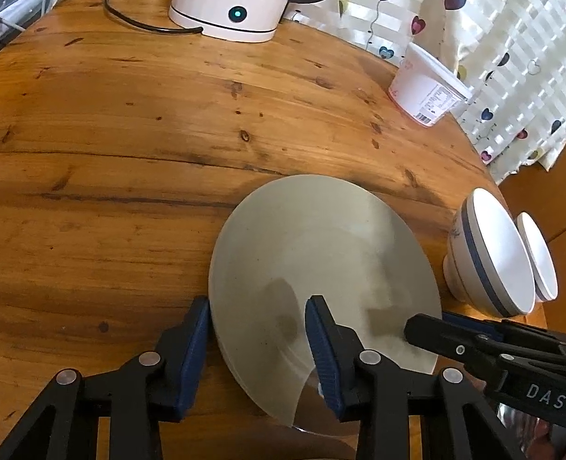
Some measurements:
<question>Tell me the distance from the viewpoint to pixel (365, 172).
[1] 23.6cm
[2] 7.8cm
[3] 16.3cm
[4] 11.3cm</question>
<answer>[1] 23.6cm</answer>
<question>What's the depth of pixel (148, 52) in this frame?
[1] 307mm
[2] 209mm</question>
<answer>[2] 209mm</answer>
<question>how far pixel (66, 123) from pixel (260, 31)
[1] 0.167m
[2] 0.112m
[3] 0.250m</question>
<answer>[3] 0.250m</answer>
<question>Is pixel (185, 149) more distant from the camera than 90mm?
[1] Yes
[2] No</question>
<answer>[1] Yes</answer>
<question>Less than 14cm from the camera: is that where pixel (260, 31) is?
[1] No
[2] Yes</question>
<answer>[1] No</answer>
